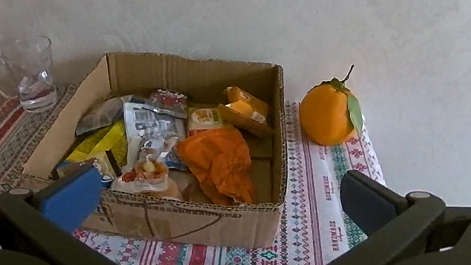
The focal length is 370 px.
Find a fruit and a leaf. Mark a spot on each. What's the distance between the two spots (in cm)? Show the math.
Fruit: at (330, 114), depth: about 45.7 cm
Leaf: at (355, 114), depth: about 45.5 cm
Difference in the image plane: about 3.4 cm
Depth difference = 45.7 - 45.5 = 0.2 cm
Total distance = sqrt(difference in the image plane^2 + depth difference^2) = sqrt(3.4^2 + 0.2^2) = 3.4 cm
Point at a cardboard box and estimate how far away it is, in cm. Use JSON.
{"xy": [133, 216], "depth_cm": 32.0}
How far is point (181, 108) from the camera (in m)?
0.47
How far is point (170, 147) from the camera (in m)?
0.41
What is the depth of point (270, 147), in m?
0.45
